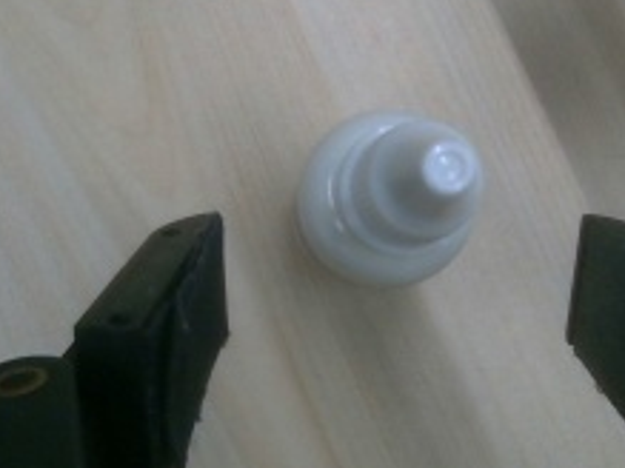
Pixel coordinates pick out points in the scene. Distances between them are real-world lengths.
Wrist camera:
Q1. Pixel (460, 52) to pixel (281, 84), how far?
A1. about 4.7 cm

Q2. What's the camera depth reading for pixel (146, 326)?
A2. about 7.0 cm

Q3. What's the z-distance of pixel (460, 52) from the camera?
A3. about 15.6 cm

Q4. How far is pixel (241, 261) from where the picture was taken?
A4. about 15.0 cm

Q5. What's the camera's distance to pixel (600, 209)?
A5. about 15.7 cm

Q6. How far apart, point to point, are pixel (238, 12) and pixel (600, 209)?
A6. about 10.5 cm

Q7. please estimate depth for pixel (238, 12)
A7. about 15.3 cm

